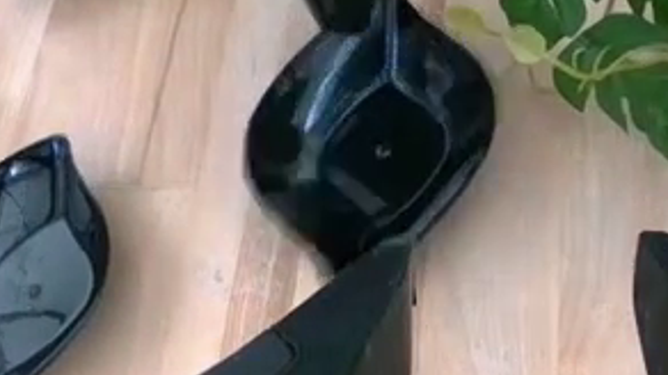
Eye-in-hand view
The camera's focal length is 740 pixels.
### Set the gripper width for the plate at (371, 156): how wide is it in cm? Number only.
8.6

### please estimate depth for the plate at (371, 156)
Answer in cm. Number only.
25.2

